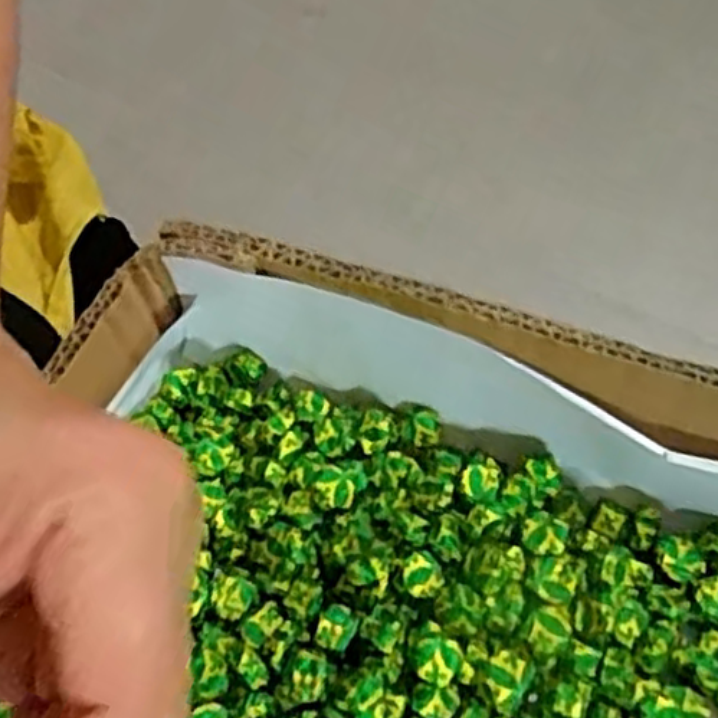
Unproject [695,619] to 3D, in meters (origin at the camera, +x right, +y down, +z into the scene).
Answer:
(0.092, 0.070, 0.253)

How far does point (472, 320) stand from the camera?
24.7cm

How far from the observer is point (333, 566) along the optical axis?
26.8 cm

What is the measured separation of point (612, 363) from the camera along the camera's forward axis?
23.5cm

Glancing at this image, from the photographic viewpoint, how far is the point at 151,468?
0.168 m

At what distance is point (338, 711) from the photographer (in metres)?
0.245

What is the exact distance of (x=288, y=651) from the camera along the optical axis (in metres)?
0.249

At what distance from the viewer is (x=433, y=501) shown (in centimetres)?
26.3

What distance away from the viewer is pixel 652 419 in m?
0.244

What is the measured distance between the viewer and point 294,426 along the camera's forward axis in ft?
0.933
